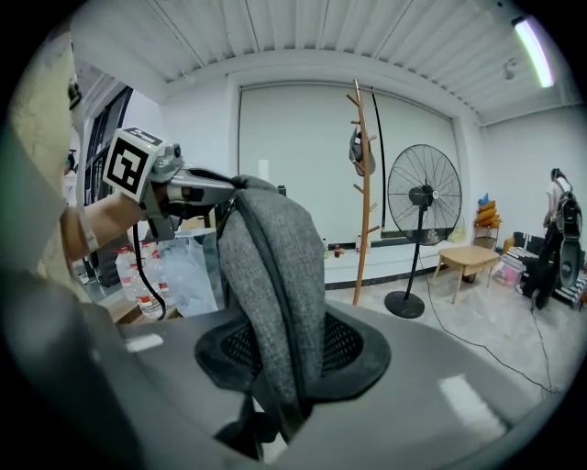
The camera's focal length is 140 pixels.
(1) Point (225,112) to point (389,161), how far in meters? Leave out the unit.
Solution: 2.02
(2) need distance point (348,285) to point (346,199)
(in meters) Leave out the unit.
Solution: 1.01
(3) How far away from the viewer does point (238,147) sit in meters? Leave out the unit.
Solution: 1.45
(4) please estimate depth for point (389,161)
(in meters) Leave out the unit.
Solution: 1.45
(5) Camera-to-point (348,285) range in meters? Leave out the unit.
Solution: 1.50
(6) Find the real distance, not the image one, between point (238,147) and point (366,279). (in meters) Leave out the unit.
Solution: 2.20
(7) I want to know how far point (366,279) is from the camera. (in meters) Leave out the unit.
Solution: 1.49
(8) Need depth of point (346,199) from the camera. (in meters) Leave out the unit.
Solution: 1.54
